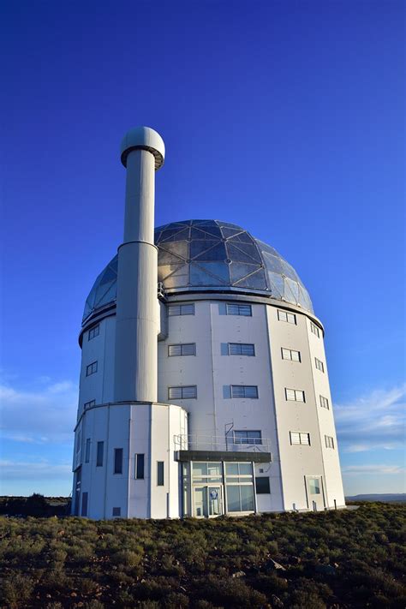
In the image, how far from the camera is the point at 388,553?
15.0 meters

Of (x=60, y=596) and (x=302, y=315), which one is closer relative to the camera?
(x=60, y=596)

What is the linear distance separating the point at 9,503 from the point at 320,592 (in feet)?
119

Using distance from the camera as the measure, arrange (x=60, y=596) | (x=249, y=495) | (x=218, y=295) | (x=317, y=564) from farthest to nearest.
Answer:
(x=218, y=295) → (x=249, y=495) → (x=317, y=564) → (x=60, y=596)

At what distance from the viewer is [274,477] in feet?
94.6

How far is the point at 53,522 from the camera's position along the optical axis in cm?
2112

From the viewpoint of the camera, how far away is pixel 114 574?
11.5 meters

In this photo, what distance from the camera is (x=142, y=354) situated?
2738 centimetres

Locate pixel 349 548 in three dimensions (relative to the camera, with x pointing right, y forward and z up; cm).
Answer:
(480, 1591, -798)

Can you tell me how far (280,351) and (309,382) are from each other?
331 centimetres

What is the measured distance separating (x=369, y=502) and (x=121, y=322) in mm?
30924

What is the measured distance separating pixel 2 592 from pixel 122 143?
29185 millimetres

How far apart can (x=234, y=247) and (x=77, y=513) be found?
20082 mm

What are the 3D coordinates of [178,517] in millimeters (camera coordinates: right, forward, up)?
(-1210, 24141, -10575)

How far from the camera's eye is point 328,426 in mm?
35312

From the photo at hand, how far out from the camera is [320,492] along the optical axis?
102 feet

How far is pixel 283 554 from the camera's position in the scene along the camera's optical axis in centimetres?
1510

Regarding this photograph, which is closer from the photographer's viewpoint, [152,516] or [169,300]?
[152,516]

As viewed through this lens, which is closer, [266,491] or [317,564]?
[317,564]

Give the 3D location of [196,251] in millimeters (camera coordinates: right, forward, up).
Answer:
(-455, 34469, 3760)

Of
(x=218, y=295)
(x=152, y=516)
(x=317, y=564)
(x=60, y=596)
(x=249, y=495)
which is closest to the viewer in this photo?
(x=60, y=596)

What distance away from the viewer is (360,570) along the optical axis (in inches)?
493

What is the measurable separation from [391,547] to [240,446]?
13991 millimetres
